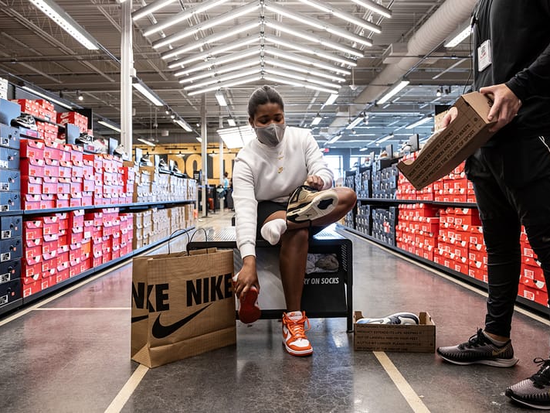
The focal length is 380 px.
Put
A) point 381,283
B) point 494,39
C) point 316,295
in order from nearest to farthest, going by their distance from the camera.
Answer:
point 494,39 → point 316,295 → point 381,283

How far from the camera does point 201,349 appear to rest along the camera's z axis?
1.78m

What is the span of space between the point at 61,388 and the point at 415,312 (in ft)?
6.66

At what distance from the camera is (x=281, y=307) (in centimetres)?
204

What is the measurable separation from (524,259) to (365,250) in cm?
305

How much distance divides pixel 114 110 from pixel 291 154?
17.9 meters

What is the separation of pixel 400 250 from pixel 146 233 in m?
3.77

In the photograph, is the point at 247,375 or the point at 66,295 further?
the point at 66,295

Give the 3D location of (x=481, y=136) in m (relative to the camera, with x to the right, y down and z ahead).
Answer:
(0.70, -0.24, 1.28)

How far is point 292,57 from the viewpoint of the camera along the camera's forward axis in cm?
710

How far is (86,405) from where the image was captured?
1.38 meters

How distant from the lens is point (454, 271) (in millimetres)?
3703

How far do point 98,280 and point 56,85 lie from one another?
12191 millimetres

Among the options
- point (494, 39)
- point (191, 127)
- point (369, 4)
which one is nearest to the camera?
point (494, 39)

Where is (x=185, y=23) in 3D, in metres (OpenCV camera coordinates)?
(-2.18, -4.43, 9.30)

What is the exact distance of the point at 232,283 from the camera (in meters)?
1.81

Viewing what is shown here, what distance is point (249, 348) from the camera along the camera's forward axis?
189 centimetres

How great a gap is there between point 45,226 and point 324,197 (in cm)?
240

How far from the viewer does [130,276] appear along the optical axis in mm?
3930

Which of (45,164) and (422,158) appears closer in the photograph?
(422,158)

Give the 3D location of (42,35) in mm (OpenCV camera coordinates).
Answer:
(-5605, -4116, 9352)

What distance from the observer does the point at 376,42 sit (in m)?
10.1

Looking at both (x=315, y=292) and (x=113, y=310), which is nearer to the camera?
(x=315, y=292)
